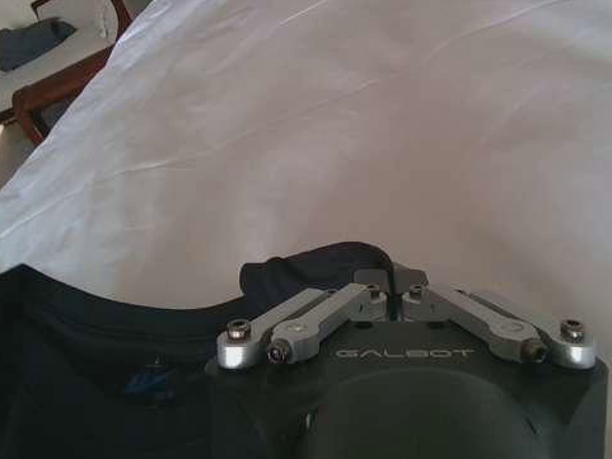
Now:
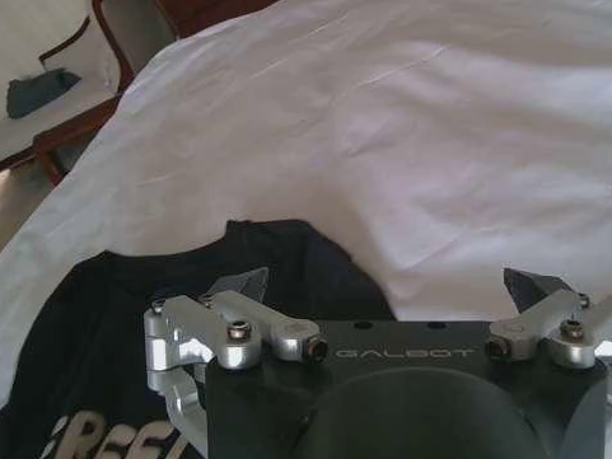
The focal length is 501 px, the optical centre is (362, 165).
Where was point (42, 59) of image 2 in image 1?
[34, 6]
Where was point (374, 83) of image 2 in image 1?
[492, 29]
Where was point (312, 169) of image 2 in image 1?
[407, 169]
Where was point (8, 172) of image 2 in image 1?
[1, 128]
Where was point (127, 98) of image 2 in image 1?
[119, 48]
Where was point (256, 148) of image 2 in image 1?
[300, 124]
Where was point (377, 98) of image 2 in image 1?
[504, 52]
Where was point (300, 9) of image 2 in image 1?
out of view
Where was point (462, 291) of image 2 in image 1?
out of view
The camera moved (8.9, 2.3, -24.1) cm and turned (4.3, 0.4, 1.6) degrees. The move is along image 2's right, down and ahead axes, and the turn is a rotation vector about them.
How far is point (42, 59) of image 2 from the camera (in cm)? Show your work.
Same point in image 1: (34, 6)
Lens distortion: small
Corrected for the turn = (34, 6) rotated by (-4.3, -0.4, -1.6) degrees = (32, 55)
Parallax in x = 32 - 42 = -10 px
Pixels from centre = 32 - 362 = -330 px
Depth = (focal length * move right - pixels from centre * move ahead) / parallax = (501 * 8.9 - (-330) * (-24.1)) / (-10) = (4458.9 - 7953) / (-10) = -3494.1 / (-10) = 349.4 cm
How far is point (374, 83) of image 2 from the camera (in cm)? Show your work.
Same point in image 1: (492, 29)
Lens distortion: small
Corrected for the turn = (492, 29) rotated by (-4.3, -0.4, -1.6) degrees = (483, 65)
Parallax in x = 483 - 374 = 109 px
Pixels from centre = 483 - 362 = 121 px
Depth = (focal length * move right - pixels from centre * move ahead) / parallax = (501 * 8.9 - 121 * (-24.1)) / 109 = (4458.9 - (-2916.1)) / 109 = 7375 / 109 = 67.7 cm
